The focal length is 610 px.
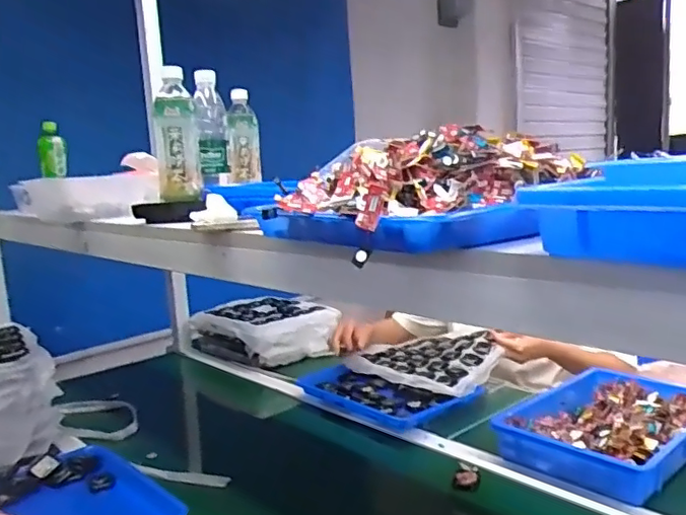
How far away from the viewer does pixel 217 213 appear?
74.4 cm

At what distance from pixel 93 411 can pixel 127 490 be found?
0.34 meters

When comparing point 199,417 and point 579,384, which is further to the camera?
point 199,417

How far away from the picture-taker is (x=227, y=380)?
1552 millimetres

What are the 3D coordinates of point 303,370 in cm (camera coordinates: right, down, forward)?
(-9.4, 27.1, 145.4)

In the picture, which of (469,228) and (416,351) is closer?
(469,228)

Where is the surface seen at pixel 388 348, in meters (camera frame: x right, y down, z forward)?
(0.101, 0.204, 1.361)

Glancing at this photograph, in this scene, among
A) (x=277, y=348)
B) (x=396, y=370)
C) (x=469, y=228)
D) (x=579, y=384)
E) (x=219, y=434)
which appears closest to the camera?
(x=469, y=228)

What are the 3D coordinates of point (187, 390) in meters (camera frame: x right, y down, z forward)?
(-0.403, 0.345, 1.569)

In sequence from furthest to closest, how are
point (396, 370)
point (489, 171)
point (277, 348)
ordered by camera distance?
point (277, 348) → point (396, 370) → point (489, 171)

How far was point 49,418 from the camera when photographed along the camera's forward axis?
1.05m

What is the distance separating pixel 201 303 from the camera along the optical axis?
1667 mm

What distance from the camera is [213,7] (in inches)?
60.29

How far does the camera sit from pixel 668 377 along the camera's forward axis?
90.07 inches

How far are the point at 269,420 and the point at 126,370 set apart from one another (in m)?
0.40

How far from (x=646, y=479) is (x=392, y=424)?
0.41 m

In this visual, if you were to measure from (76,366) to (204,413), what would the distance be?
0.59 meters

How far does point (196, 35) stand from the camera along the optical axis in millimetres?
1496

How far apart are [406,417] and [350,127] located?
163.6cm

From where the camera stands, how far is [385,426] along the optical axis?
1062mm

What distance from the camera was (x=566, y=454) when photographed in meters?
0.87

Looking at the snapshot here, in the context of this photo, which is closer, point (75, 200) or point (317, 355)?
point (75, 200)

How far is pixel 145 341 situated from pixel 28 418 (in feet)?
3.91
